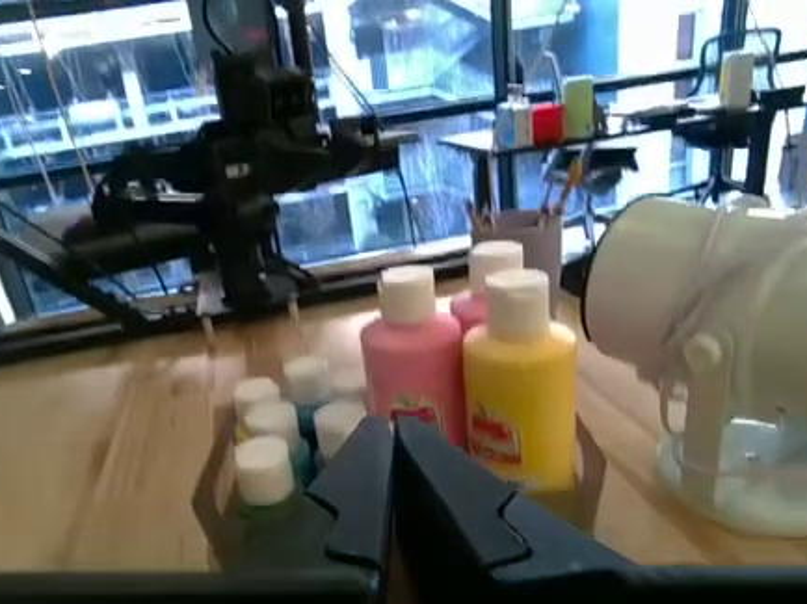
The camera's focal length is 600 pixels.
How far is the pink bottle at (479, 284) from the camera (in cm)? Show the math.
Physical size ≈ 4.9 cm
Edges: (456, 319), (507, 242)
Size in pixels = √((507 − 456)² + (319 − 242)²) = 92 px
Depth = focal length × physical size ÷ size in pixels = 600 × 4.9 ÷ 92 = 32.0 cm
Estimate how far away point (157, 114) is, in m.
3.343
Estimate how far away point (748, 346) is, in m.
0.288
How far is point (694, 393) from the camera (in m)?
0.319
